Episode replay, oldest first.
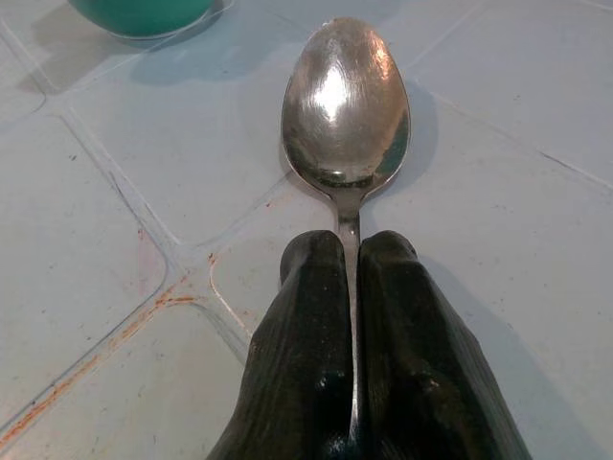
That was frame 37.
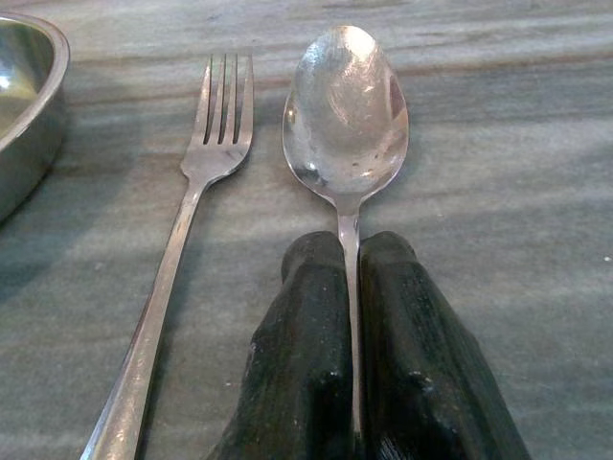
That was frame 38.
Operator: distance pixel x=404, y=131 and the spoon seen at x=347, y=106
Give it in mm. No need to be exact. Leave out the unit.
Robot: 20
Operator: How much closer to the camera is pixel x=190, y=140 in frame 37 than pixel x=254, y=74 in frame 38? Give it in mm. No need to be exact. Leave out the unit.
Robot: 30
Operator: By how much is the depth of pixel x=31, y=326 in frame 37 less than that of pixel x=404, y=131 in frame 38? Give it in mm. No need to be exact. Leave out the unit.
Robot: 24
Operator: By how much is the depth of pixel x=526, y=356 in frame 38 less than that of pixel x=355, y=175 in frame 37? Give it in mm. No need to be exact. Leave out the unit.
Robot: 35
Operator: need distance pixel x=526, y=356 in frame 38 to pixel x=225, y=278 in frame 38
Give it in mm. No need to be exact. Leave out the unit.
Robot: 74
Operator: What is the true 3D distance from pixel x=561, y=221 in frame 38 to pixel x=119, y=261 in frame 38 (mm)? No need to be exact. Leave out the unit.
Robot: 124
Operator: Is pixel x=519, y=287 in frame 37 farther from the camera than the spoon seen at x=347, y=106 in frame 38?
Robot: No.
